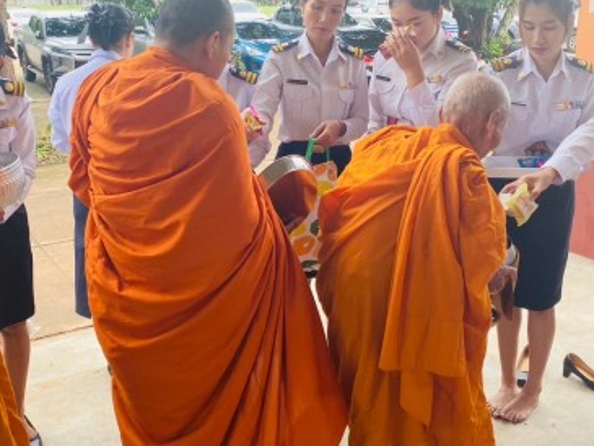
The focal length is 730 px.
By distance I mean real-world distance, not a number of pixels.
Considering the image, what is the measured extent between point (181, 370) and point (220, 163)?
0.53m

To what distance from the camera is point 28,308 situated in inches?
101

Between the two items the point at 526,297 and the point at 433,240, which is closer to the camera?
the point at 433,240

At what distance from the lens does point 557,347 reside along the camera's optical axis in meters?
3.38

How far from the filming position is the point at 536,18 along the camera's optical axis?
2549 millimetres

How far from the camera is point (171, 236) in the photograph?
1.73m

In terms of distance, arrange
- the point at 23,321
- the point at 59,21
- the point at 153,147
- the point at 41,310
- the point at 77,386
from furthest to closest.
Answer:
the point at 59,21
the point at 41,310
the point at 77,386
the point at 23,321
the point at 153,147

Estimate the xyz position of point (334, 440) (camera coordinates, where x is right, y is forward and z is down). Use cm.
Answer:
(10, 199, 58)

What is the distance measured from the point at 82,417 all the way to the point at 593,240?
3.06 metres

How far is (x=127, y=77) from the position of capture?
1.86 m

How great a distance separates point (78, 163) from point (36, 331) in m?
1.82

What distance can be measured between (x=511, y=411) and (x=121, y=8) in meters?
2.36

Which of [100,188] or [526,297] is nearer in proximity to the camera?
[100,188]

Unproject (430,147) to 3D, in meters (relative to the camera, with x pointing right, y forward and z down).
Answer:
(0.35, 1.90, -0.20)

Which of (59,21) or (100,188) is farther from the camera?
(59,21)

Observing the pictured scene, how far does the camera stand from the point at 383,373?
77.3 inches

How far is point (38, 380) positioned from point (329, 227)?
1727mm

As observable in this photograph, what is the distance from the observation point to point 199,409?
1.89 meters

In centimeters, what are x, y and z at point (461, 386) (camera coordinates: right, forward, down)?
(43, 190, 42)

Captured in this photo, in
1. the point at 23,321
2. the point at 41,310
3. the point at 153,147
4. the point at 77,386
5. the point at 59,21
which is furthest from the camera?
the point at 59,21

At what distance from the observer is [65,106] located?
3087 mm

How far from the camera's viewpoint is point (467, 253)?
182cm

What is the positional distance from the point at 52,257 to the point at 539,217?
334 cm
